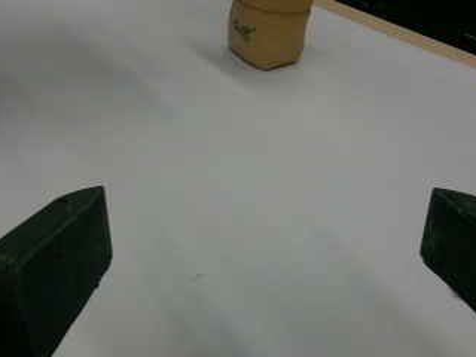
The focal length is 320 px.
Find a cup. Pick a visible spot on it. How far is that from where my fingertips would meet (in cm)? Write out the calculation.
Where the fingertips would meet: pixel (263, 197), depth ≈ 11.2 cm
Cup: pixel (268, 30), depth ≈ 30.0 cm
Ahead = object depth - fingertip depth = 30.0 - 11.2 = 18.8 cm
Right of the fingertips ≈ 2.0 cm
Down from the fingertips ≈ -14.4 cm
Total distance = sqrt(ahead^2 + right^2 + down^2) = sqrt(18.8^2 + 2.0^2 + (-14.4)^2) = 23.8 cm
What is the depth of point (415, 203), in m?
0.216
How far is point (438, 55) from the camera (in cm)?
37.2
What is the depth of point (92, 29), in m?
0.382
